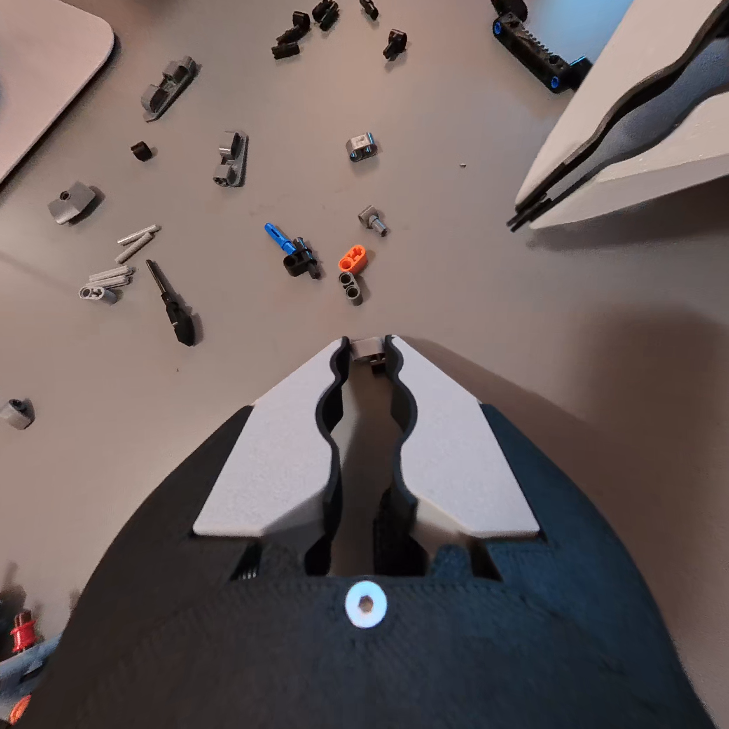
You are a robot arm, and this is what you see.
more distant: the spot at (585,276) or the spot at (85,79) = The spot at (85,79)
line length the spot at (85,79) to the spot at (368,137) = 204 millimetres
measured depth of the spot at (192,520) = 64 millimetres
the spot at (368,137) or the spot at (276,410) nearer camera = The spot at (276,410)
